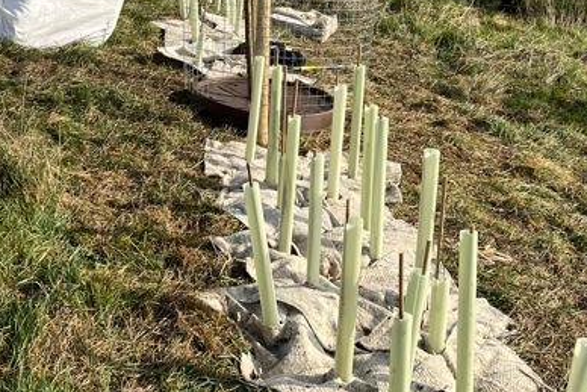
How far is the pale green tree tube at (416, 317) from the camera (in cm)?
253.1
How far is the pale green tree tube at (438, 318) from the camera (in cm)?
287.3
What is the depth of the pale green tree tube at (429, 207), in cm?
304.3
